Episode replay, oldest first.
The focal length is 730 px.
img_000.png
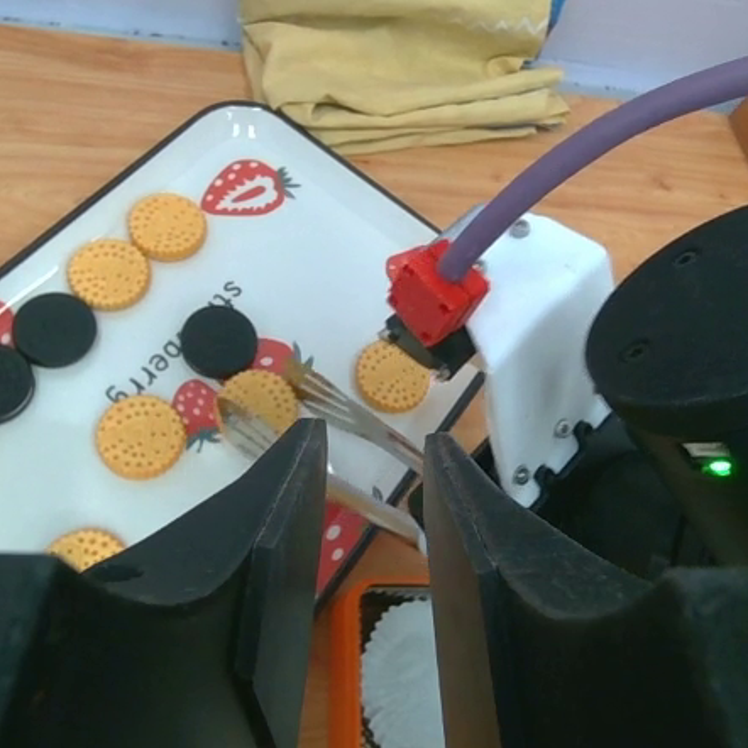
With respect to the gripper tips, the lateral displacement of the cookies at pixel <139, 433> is 5.2 in to the left.
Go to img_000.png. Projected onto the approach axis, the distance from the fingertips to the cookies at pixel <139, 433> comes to 5.6 in.
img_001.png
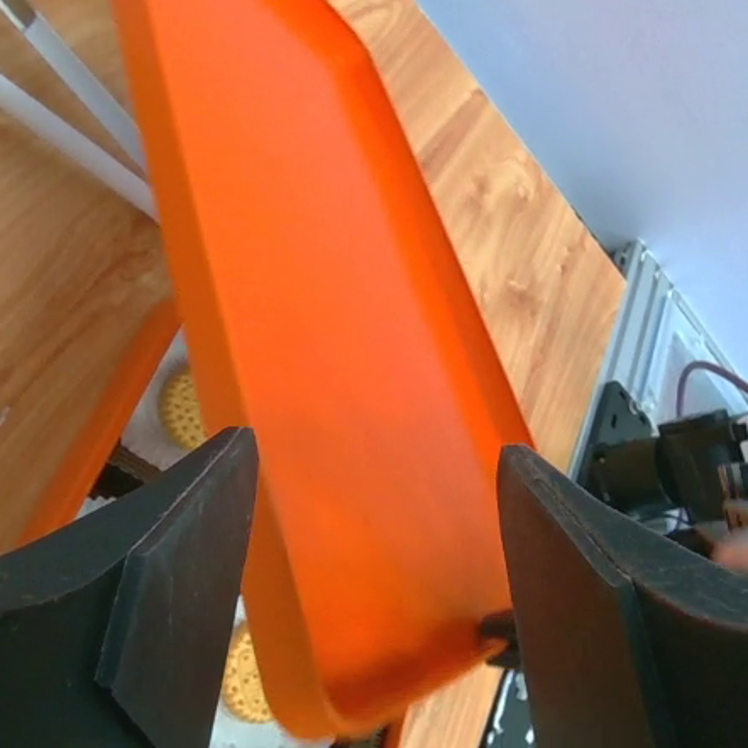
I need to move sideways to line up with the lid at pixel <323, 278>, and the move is 0.8 in to the left.
